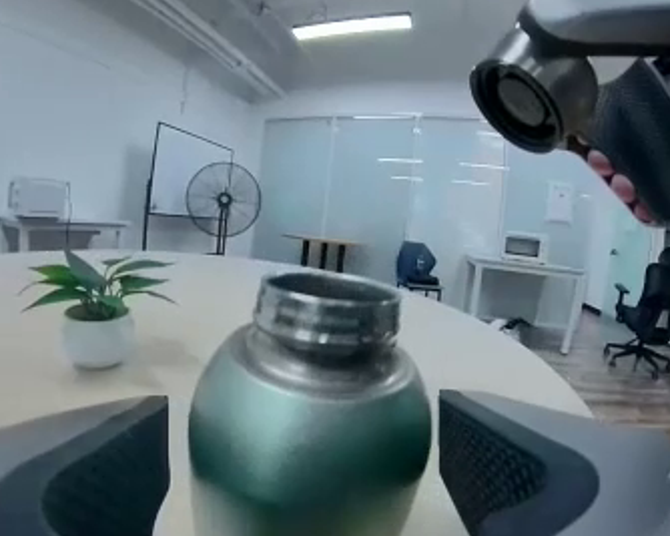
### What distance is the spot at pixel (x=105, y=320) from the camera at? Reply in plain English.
The range from the camera to the spot at pixel (x=105, y=320) is 20.1 cm.

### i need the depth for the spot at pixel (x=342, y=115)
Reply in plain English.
The spot at pixel (x=342, y=115) has a depth from the camera of 355.7 cm.

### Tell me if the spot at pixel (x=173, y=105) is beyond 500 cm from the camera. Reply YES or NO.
NO.

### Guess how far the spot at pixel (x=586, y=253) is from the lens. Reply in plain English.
Relative to the camera, the spot at pixel (x=586, y=253) sits at a depth of 290.9 cm.

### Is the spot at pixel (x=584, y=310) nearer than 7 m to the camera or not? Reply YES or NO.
YES.

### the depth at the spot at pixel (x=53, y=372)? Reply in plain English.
The distance from the camera to the spot at pixel (x=53, y=372) is 17.3 cm.

